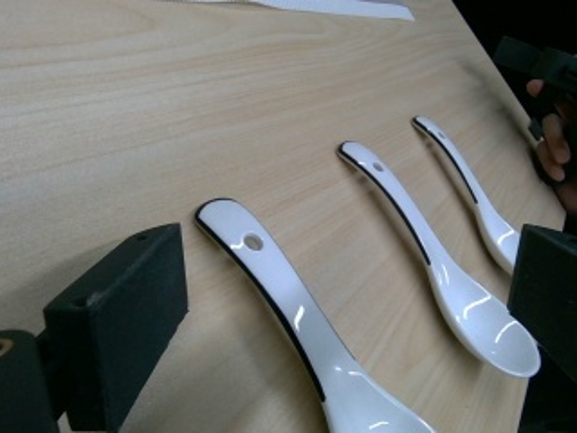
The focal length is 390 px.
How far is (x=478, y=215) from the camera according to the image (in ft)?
0.776

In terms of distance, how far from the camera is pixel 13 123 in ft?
0.349

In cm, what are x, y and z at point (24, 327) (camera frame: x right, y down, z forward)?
(-5.8, 2.4, 8.9)

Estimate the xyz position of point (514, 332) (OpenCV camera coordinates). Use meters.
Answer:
(0.107, 0.055, 0.178)

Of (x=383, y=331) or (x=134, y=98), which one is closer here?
(x=134, y=98)

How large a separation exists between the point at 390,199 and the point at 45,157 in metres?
0.132

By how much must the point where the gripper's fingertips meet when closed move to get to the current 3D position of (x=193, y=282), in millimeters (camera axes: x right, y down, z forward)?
(-45, 12, 4)

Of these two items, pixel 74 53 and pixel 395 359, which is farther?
pixel 395 359

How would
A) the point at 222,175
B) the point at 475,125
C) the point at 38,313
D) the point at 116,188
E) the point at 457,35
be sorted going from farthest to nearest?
1. the point at 457,35
2. the point at 475,125
3. the point at 222,175
4. the point at 116,188
5. the point at 38,313

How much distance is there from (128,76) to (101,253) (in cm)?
6.4

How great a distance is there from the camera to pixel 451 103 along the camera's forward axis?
0.312 m

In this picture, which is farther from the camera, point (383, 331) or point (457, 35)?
point (457, 35)

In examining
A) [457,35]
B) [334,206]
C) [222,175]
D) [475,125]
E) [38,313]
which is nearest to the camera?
[38,313]

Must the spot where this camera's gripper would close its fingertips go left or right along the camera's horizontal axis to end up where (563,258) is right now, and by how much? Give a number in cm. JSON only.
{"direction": "right", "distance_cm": 4.0}

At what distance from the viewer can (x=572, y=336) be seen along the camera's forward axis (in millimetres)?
75

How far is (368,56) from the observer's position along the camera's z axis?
0.253 meters

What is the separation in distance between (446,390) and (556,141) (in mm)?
312

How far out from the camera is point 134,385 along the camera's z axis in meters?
0.071

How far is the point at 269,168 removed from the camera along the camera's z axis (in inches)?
6.11

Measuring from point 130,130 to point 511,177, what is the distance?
312 millimetres

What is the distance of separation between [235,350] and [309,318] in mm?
23

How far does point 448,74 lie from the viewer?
339 mm

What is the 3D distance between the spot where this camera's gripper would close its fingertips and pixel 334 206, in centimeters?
5.7

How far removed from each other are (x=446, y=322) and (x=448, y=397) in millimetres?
34

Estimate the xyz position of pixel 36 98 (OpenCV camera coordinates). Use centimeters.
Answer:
(-7.0, -3.3, 11.3)

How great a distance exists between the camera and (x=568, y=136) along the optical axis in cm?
35.6

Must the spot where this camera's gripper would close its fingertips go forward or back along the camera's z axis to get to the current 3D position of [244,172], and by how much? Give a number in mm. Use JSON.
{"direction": "forward", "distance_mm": 34}
